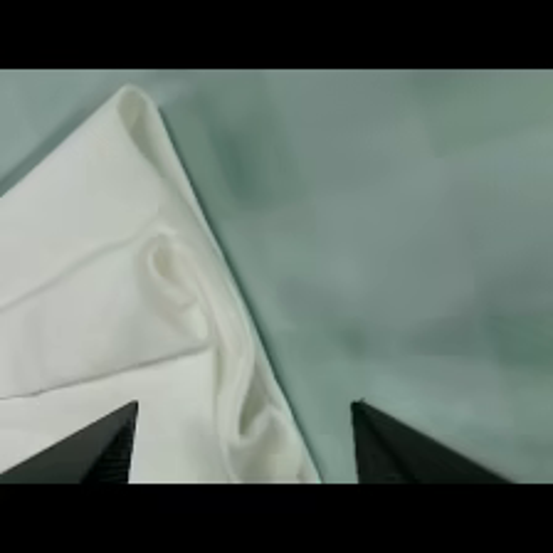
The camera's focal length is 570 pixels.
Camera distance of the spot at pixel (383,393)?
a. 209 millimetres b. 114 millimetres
a
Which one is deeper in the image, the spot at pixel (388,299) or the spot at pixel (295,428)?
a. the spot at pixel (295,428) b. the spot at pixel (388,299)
a
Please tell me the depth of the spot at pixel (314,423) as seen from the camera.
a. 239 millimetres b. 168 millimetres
a
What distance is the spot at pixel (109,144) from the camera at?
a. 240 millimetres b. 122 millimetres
a
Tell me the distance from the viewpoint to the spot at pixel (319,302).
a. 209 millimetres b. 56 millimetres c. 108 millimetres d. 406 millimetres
a
